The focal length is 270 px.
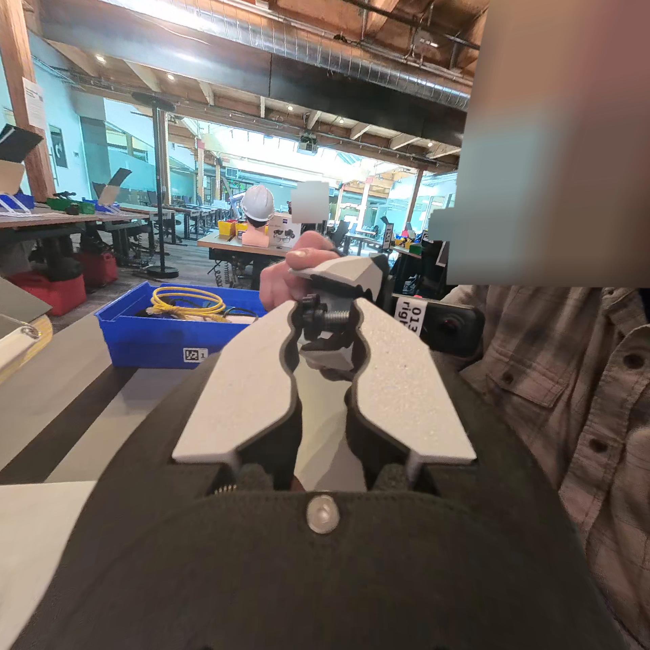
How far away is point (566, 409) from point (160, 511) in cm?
37.6

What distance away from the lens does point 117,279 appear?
315.2 centimetres

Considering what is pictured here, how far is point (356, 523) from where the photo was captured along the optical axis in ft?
0.16

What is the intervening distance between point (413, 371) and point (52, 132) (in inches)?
300.24

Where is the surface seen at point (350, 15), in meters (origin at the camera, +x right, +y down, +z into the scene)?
(0.301, -3.604, 3.171)

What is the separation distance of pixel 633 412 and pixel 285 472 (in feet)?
1.14

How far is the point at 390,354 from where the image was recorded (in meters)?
0.09

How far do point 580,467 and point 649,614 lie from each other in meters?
0.11

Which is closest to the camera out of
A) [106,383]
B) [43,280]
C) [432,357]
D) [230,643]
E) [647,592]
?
[230,643]

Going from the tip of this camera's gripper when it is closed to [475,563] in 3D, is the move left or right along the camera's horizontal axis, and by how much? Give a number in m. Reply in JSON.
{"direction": "right", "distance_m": 0.023}

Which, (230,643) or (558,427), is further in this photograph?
(558,427)

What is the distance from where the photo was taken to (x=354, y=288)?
15.9 centimetres

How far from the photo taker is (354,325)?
0.12 metres

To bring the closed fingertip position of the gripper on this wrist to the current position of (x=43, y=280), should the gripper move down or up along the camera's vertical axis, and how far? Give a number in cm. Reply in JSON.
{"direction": "up", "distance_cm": 32.5}

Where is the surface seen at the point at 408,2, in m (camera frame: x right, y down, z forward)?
(0.948, -3.649, 3.086)

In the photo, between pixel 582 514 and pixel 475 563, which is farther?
pixel 582 514

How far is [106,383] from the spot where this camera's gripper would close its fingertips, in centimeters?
46.3

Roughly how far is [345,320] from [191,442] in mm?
92

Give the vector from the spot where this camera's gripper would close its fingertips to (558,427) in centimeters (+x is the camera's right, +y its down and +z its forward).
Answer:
(24.9, 12.0, 14.9)

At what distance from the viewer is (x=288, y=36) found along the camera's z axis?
9.564 ft

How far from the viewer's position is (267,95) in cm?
356.9

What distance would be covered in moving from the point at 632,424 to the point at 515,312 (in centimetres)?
15.0

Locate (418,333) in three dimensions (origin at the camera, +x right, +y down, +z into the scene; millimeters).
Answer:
(88, 8, 256)

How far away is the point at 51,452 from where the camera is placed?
12.30 inches

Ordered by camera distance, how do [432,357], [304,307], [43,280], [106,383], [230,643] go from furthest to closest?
1. [43,280]
2. [106,383]
3. [304,307]
4. [432,357]
5. [230,643]

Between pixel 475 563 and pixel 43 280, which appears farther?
pixel 43 280

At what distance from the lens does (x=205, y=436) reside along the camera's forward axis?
66 millimetres
